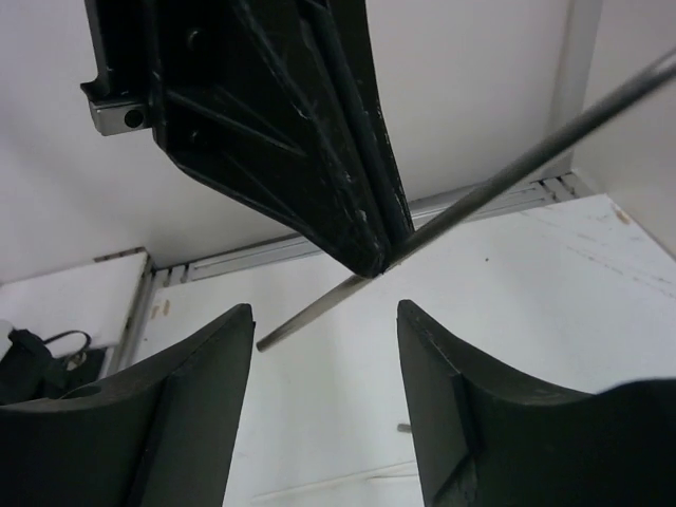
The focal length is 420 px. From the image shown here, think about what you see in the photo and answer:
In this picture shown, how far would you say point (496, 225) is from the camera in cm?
60.7

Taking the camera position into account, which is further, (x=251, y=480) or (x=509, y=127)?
(x=509, y=127)

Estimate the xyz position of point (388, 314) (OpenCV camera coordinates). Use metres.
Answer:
(0.061, 0.073, 0.529)

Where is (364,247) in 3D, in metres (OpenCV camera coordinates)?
(0.007, -0.002, 0.113)

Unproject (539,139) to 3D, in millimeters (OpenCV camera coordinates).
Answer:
(349, -205, 727)

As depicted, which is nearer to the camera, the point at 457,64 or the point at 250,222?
the point at 457,64

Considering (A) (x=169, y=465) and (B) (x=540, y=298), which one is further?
(B) (x=540, y=298)

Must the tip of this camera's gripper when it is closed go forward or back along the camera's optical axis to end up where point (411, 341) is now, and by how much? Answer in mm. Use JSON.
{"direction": "back", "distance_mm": 32}

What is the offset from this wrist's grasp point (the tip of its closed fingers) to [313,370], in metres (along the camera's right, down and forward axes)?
(-0.026, 0.114, 0.342)

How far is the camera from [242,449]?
43.7cm

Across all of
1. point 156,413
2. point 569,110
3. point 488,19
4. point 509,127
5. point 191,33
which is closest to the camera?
point 156,413

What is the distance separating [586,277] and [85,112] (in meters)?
0.695

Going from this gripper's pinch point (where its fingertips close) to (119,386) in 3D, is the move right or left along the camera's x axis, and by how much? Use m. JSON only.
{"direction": "left", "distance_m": 0.036}

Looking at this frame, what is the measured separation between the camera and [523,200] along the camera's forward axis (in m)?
0.661

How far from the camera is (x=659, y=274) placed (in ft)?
1.614

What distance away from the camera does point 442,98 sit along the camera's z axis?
2.113ft

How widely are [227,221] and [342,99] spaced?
0.657 meters

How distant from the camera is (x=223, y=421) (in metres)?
0.109

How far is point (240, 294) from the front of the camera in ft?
2.004

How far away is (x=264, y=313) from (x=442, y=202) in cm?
35.0

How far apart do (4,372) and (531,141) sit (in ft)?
2.642

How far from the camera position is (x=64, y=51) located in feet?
1.689

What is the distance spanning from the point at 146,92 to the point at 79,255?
72.3 centimetres

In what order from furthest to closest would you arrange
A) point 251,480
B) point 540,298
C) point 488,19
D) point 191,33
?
1. point 488,19
2. point 540,298
3. point 251,480
4. point 191,33

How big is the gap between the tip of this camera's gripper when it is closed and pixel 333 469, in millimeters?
318

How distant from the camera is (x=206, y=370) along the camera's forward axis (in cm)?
9.6

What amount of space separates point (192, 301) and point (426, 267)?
0.344 meters
